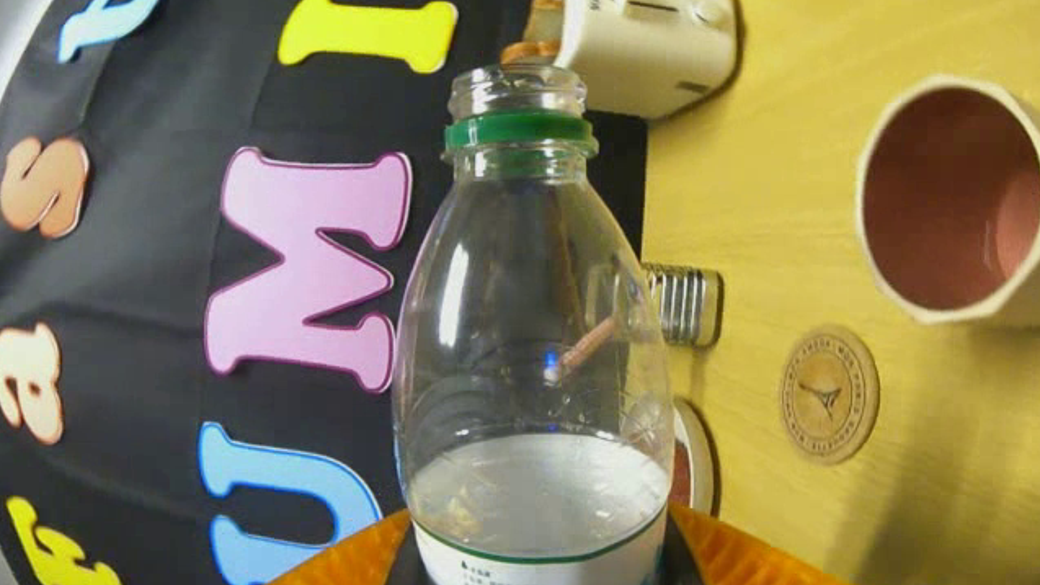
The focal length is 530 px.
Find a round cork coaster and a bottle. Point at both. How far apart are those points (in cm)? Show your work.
Round cork coaster: pixel (830, 373), depth ≈ 30.9 cm
Bottle: pixel (531, 401), depth ≈ 10.0 cm
Difference across the image ≈ 18.7 cm
Depth difference = 30.9 − 10.0 = 20.9 cm
Total distance = √(difference across the image² + depth difference²) = √(18.7² + 20.9²) = 28.0 cm
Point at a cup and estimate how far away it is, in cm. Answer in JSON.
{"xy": [973, 177], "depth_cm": 14.3}
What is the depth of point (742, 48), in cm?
45.7
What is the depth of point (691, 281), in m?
0.46
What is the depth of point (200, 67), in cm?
67.6
